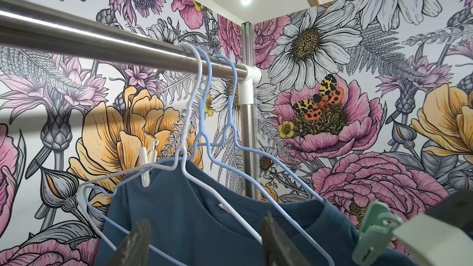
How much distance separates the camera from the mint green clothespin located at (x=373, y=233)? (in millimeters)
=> 153 millimeters
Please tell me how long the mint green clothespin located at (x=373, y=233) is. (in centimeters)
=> 5.2 centimeters
